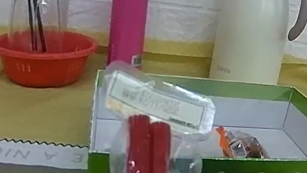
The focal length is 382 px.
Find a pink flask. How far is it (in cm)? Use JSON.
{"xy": [129, 16], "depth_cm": 63.1}
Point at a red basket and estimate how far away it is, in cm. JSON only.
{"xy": [44, 58], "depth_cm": 54.0}
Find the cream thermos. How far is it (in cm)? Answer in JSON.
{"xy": [258, 22], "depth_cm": 62.5}
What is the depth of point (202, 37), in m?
0.746
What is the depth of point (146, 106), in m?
0.175
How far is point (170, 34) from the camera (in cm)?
73.7
